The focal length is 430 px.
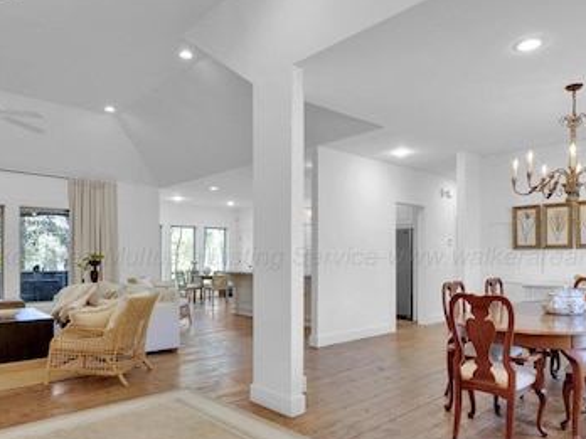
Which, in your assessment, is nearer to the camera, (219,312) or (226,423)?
(226,423)

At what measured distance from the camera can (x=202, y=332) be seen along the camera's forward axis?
6444 mm

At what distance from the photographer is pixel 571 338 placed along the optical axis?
246 cm

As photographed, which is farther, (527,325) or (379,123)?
(379,123)

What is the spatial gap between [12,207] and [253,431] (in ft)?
22.1

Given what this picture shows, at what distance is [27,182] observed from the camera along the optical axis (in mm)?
7641

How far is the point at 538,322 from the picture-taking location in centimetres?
289

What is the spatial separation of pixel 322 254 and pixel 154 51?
3039 millimetres

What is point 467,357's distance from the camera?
3.05 meters

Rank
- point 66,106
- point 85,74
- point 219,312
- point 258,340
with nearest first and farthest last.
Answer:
point 258,340 → point 85,74 → point 66,106 → point 219,312

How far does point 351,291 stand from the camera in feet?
19.3

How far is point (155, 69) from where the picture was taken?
5319 mm

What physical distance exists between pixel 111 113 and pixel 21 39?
2582mm

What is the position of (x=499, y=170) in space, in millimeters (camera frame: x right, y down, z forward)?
(2798, -626, 5915)

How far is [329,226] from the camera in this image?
572 centimetres

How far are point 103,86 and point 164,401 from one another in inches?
169

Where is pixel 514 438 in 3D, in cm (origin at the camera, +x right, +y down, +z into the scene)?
(142, 142, 264)

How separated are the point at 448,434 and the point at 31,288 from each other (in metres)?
7.67

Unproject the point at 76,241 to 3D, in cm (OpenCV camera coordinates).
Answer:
(-405, 45, 804)

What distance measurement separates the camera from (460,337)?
2.71 m

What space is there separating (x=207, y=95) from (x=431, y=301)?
497 cm

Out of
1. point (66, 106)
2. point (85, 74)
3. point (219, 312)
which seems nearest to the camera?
point (85, 74)

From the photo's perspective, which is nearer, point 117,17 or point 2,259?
point 117,17
